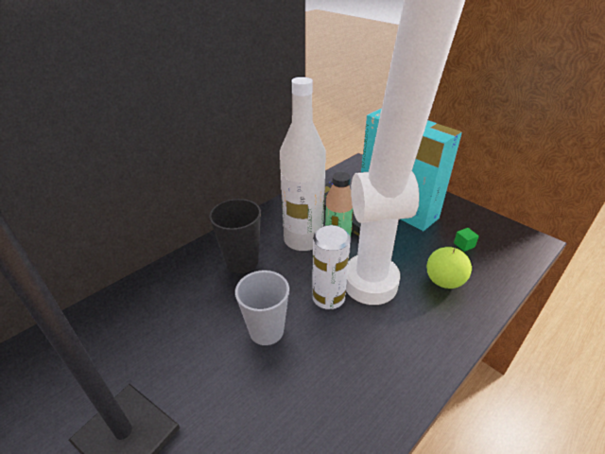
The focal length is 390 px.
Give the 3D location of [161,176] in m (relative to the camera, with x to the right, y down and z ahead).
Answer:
(-0.319, -0.114, 0.884)

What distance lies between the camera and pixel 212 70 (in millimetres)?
855

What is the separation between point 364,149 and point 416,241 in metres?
0.209

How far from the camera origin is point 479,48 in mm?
888

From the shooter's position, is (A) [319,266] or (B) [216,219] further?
(B) [216,219]

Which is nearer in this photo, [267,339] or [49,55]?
[267,339]

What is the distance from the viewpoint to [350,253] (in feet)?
2.384

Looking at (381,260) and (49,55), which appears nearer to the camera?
(381,260)

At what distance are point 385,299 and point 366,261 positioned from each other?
0.244 feet

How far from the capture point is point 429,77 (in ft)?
1.265

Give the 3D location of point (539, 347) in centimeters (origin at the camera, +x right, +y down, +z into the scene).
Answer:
(82.1, 41.8, 135.8)

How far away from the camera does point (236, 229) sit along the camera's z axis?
61.0 centimetres

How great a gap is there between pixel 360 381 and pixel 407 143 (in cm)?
31.7

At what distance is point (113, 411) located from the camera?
425 millimetres

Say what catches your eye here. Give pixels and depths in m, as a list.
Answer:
- cup (261, 297): 0.586 m
- block (466, 239): 0.713 m
- bottle (339, 202): 0.670 m

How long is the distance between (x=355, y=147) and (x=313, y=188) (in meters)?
1.951

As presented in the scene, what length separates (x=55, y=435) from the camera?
1.564 feet

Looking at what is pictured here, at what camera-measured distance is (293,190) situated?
25.68 inches
